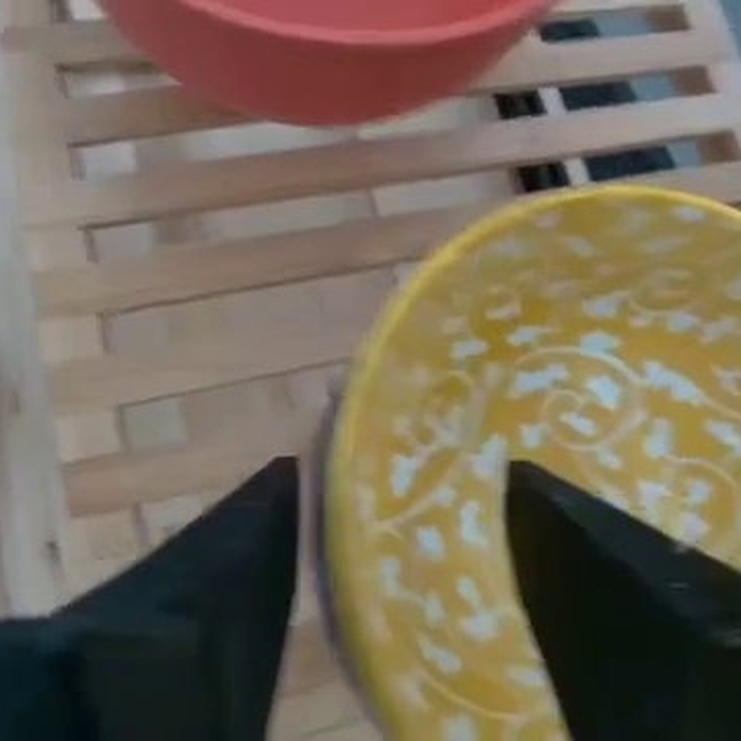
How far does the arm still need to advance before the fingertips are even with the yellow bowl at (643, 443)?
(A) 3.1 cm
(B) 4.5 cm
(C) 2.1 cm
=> B
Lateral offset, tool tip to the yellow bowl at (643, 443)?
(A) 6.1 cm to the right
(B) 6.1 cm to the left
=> A
